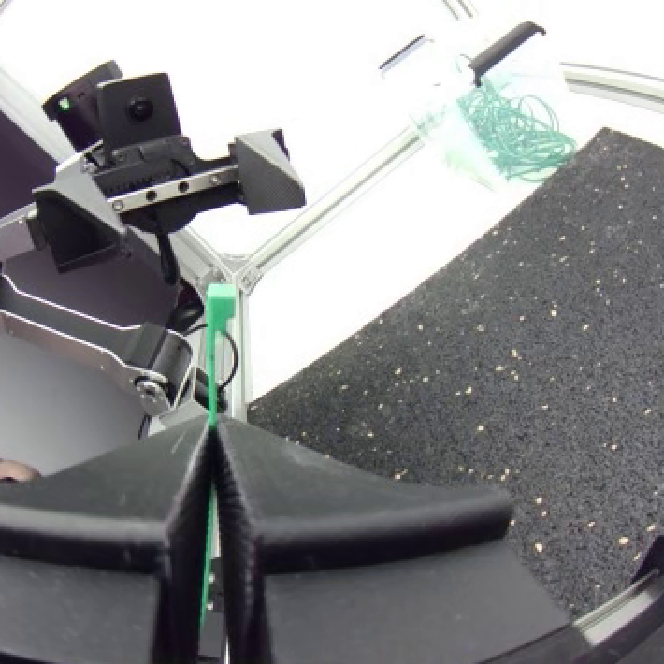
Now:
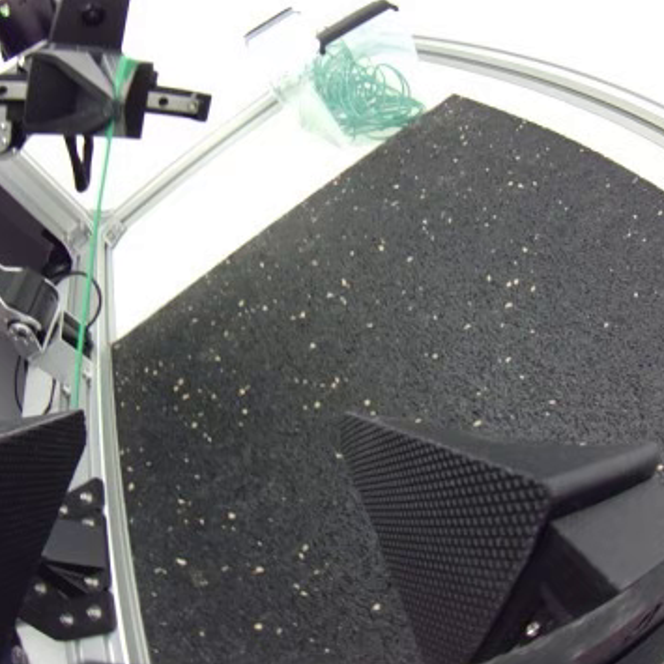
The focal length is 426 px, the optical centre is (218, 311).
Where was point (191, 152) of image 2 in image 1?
[332, 193]
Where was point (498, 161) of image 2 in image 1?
[663, 207]
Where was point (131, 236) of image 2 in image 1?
[267, 283]
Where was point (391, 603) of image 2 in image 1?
out of view
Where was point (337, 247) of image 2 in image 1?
[505, 310]
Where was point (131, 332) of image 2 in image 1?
[271, 392]
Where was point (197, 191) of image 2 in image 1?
[340, 238]
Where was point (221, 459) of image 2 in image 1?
hidden
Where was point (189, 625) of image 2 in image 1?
out of view
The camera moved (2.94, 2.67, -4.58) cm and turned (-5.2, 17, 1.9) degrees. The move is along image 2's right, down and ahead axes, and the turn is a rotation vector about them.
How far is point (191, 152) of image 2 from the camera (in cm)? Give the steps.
In image 1: (332, 193)
Lens distortion: too large to triangulate
Depth ~ 80.8 cm
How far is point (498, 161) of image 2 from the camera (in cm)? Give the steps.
In image 1: (663, 207)
Lens distortion: too large to triangulate
Depth ~ 34.9 cm
